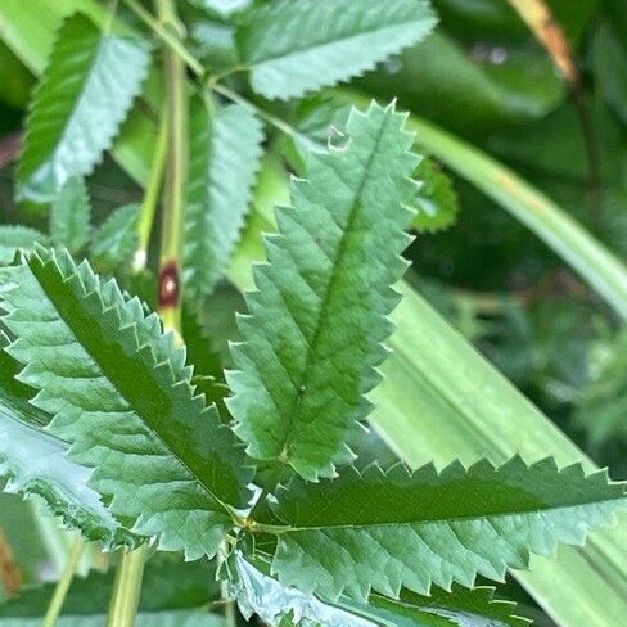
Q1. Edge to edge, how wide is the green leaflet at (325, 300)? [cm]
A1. Approx. 1.5 centimeters

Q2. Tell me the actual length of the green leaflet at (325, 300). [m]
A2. Approx. 0.039 meters

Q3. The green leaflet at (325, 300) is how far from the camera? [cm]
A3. Approx. 14.1 centimeters

